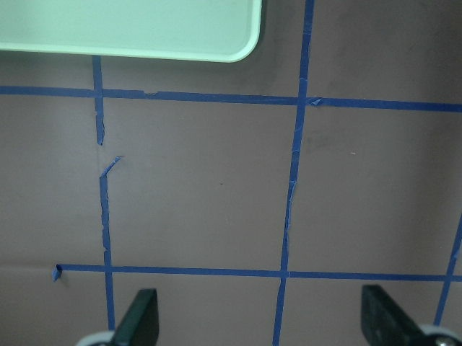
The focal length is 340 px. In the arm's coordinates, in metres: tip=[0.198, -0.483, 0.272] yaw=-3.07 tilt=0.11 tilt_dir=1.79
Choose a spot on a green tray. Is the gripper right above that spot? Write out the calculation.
Green tray: at (206, 30)
Spot straight below the gripper: (239, 174)
Gap right in the image ≈ -0.035 m
Gap up in the image ≈ 0.172 m
Image right, in the arm's axes = (cos(yaw), sin(yaw)) = (cos(-3.07), sin(-3.07)) = (-0.997, -0.072)
Image up, in the arm's axes = (-sin(yaw), cos(yaw)) = (0.072, -0.997)
Move = gap right × image right + gap up × image up = -0.035 × (-0.997, -0.072) + 0.172 × (0.072, -0.997) = (0.047, -0.169) m
Goal = tip + move = (0.198, -0.483) + (0.047, -0.169) = (0.245, -0.652) m
Distance to move = √(0.047² + (-0.169)²) = 0.175 m
Lined up (within 0.02 m)? 0.175 ≥ 0.02, so no
